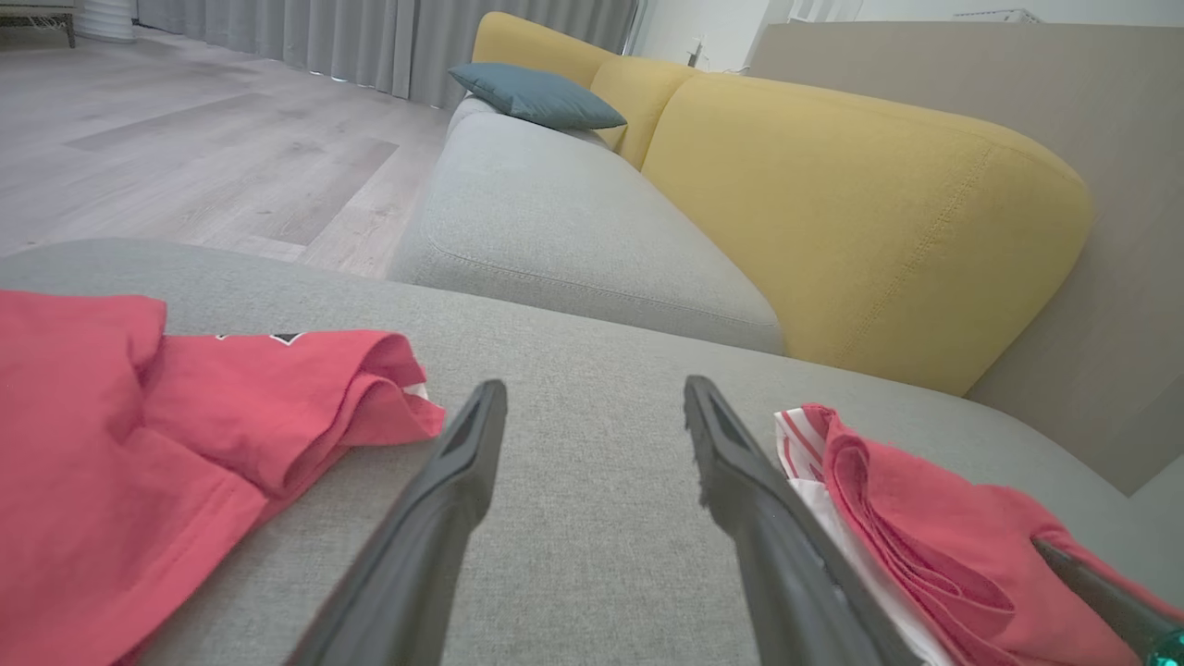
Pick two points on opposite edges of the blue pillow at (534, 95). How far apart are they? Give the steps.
Physical size: about 66.1 cm
Edges: (450, 70), (625, 122)
Size in the image = sqrt((625 - 450)^2 + (122 - 70)^2) = 183 px
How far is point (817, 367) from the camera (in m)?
0.479
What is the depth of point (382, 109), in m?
2.599
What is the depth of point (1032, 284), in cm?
60.8
